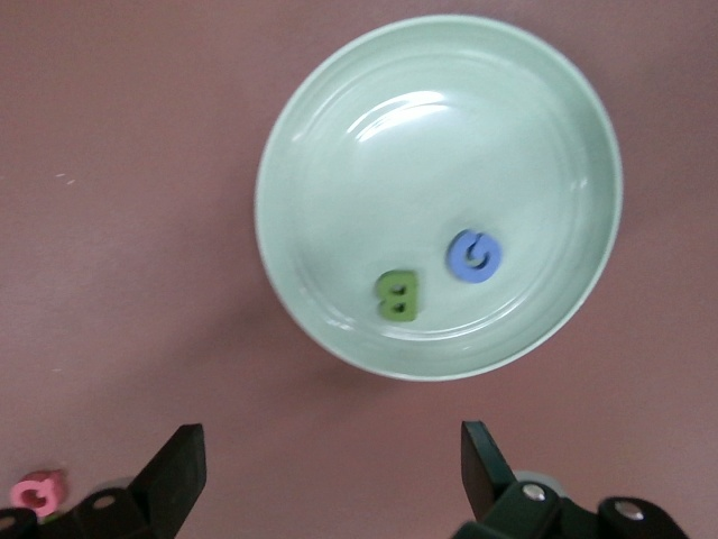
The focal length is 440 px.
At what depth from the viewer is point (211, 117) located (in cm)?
24.5

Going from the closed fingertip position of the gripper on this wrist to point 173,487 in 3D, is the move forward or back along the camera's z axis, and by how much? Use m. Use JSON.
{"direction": "back", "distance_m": 0.040}

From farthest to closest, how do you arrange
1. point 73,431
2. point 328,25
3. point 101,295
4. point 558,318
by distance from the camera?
point 73,431 > point 101,295 > point 558,318 > point 328,25

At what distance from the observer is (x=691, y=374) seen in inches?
11.58

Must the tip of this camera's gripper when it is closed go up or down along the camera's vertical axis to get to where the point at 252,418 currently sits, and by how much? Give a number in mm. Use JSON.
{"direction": "down", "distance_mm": 43}

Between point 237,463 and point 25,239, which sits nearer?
point 25,239

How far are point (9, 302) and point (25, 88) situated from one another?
134mm

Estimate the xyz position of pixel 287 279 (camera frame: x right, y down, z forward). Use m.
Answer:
(-0.042, 0.004, 0.247)

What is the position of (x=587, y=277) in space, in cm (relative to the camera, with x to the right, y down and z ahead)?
(12.9, 0.4, 24.7)

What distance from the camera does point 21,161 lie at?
9.90 inches

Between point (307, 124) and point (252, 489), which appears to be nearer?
point (307, 124)

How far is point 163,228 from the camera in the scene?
26.4 centimetres

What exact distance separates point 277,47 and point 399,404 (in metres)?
0.236

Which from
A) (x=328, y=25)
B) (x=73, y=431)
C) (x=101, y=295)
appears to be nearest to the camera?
(x=328, y=25)

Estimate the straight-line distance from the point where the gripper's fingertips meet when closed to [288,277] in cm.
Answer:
10.6

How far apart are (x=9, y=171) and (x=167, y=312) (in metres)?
0.121

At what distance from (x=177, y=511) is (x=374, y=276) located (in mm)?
168

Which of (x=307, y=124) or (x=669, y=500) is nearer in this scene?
(x=307, y=124)

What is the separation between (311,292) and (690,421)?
284 millimetres

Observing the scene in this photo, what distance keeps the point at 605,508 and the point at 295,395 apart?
228 millimetres

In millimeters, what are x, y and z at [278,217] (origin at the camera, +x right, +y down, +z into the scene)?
(-46, -30, 240)

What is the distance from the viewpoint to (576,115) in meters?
0.228

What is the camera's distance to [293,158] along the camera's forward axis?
0.238 m

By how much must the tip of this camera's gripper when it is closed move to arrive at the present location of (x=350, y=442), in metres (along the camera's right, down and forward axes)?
(0.003, 0.063, 0.146)

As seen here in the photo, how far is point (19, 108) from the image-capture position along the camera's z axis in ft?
0.797

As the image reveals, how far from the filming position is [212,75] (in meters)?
0.239

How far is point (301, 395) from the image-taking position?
298 millimetres
